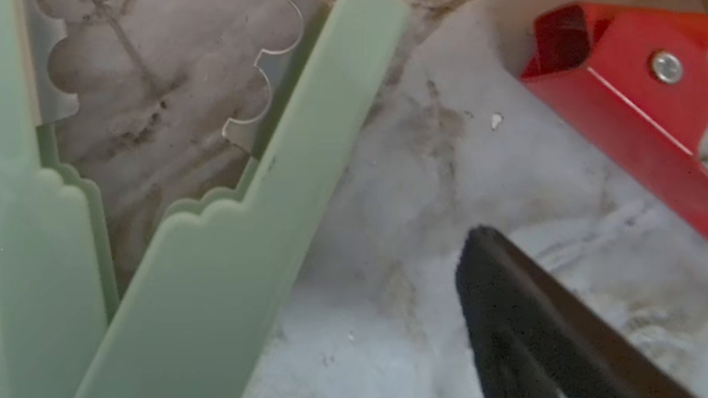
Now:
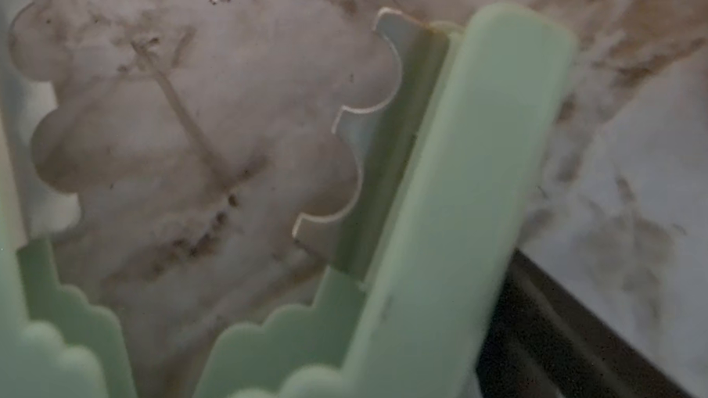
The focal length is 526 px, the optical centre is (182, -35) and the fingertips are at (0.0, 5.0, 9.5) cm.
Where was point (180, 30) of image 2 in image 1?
out of view
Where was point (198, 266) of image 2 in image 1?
[139, 150]
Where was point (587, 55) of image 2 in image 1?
out of view
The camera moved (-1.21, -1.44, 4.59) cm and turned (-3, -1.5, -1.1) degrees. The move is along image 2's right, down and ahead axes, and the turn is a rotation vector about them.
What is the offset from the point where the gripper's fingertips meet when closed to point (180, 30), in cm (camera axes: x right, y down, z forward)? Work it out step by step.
In image 1: out of view, so can't triangulate
Depth: about 11.0 cm
Right of the camera = (x - centre x) * depth / focal length = (180 - 182) * 11.0 / 526 = 0.0 cm
Down from the camera = (y - centre y) * depth / focal length = (30 - (-35)) * 11.0 / 526 = 1.4 cm
From the fingertips = (right, down, depth) - fingertips = (0.0, 1.4, 11.0) - (0.0, 5.0, 9.5) = (0.0, -3.6, 1.5) cm
Would the fingertips close on that exact spot? no
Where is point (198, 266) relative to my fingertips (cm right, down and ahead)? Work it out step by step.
In image 1: (139, 150)
Lens distortion: small
With the camera's turn undone = (139, 150) rotated by (3, 1.5, 1.1) degrees = (150, 119)
Shift in y = 119 - 266 = -147 px
Pixels from centre = 119 - (-35) = 154 px
Depth = (focal length * move down - pixels from centre * move ahead) / shift = (526 * (-1.44) - 154 * 4.59) / (-147) = (-757.44 - 706.86) / (-147) = -1464.3 / (-147) = 10.0 cm
Right of the camera: about 0.3 cm
Down from the camera: about 5.3 cm
From the fingertips = (right, down, depth) - fingertips = (0.3, 5.3, 10.0) - (0.0, 5.0, 9.5) = (0.3, 0.3, 0.5) cm
Would the fingertips close on that exact spot? yes
